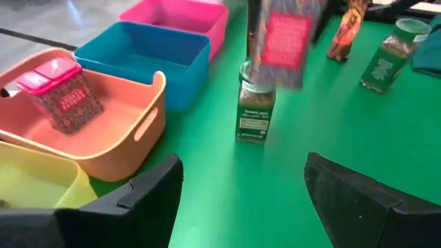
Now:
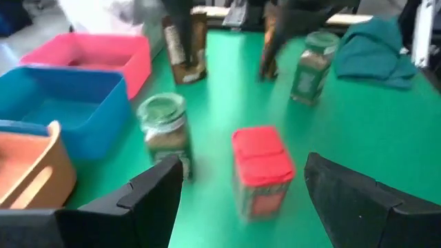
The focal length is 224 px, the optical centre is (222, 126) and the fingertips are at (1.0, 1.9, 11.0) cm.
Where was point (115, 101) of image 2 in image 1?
[201, 62]
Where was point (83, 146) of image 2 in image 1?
[172, 98]
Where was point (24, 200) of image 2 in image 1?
[139, 134]
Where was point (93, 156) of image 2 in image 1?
[180, 107]
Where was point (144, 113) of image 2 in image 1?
[245, 73]
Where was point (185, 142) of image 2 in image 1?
[271, 105]
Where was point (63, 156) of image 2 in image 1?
[162, 103]
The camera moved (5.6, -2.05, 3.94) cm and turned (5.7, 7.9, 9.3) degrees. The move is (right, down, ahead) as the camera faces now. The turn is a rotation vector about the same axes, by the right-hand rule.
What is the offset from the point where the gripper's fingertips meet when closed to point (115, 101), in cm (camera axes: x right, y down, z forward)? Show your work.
Match in image 1: (201, 62)
Lens distortion: small
Corrected for the turn = (201, 62) rotated by (-5.7, -7.9, -9.3) degrees = (162, 91)
Shift in x = 162 - 115 = 47 px
Pixels from centre = 162 - 222 = -60 px
Depth = (focal length * move right - pixels from centre * move ahead) / shift = (224 * 5.6 - (-60) * 3.94) / 47 = (1254.4 - (-236.4)) / 47 = 1490.8 / 47 = 31.7 cm
Right of the camera: about -15.3 cm
Down from the camera: about -3.5 cm
From the fingertips = (right, down, depth) - fingertips = (-15.3, -3.5, 31.7) - (1.0, 1.9, 11.0) = (-16.3, -5.4, 20.7) cm
Would closing now pinch that exact spot? no
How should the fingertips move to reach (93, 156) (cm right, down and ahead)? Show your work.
Match in image 1: (180, 107)
Lens distortion: small
Corrected for the turn = (180, 107) rotated by (-5.7, -7.9, -9.3) degrees = (146, 139)
Shift in x = 146 - 93 = 53 px
Pixels from centre = 146 - 222 = -76 px
Depth = (focal length * move right - pixels from centre * move ahead) / shift = (224 * 5.6 - (-76) * 3.94) / 53 = (1254.4 - (-299.44)) / 53 = 1553.84 / 53 = 29.3 cm
Right of the camera: about -17.1 cm
Down from the camera: about 3.9 cm
From the fingertips = (right, down, depth) - fingertips = (-17.1, 3.9, 29.3) - (1.0, 1.9, 11.0) = (-18.1, 2.0, 18.3) cm
Would closing now pinch that exact spot? no
